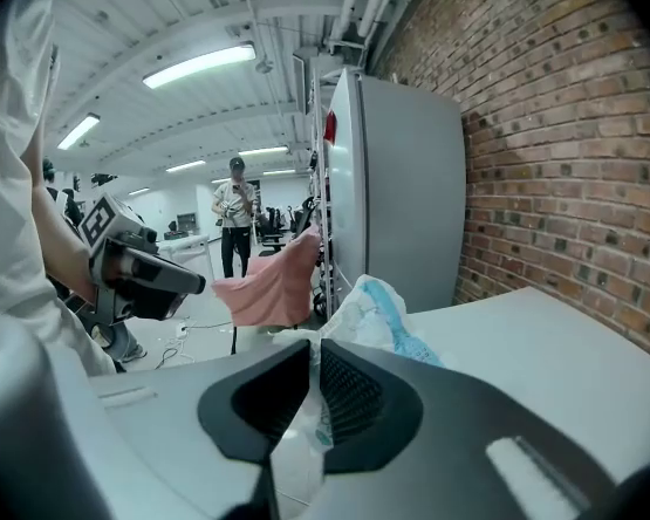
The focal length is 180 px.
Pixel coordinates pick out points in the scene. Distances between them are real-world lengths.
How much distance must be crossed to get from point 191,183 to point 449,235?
5998 millimetres

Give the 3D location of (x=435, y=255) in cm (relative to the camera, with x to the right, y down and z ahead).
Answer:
(50.3, -1.7, 73.6)

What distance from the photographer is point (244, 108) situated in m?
2.533

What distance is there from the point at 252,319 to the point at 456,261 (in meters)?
1.273

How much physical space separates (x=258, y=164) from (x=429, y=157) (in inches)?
179.93

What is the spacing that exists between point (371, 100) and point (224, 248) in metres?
2.267

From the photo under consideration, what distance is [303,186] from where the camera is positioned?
4335mm

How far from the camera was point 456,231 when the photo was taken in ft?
2.371

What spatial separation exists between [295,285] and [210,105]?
3.709 meters

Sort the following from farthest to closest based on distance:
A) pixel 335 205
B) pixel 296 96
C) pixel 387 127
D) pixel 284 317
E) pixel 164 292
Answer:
pixel 296 96 > pixel 284 317 > pixel 335 205 > pixel 387 127 > pixel 164 292

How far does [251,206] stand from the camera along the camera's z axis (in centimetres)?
213.3

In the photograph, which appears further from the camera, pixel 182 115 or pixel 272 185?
pixel 272 185

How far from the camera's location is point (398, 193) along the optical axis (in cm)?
63.0

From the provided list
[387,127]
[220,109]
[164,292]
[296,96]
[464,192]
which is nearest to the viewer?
[164,292]

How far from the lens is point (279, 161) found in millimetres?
4052

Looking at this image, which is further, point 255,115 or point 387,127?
point 255,115

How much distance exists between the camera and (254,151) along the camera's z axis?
152.40 inches

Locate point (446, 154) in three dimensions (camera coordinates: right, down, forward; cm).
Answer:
(53.4, -45.8, 61.4)

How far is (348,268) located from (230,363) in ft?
2.464

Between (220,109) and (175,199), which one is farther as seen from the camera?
(175,199)

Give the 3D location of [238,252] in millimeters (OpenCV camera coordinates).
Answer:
(-1175, -100, 2242)

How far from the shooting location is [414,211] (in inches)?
25.97

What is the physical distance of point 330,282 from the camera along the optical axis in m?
1.341
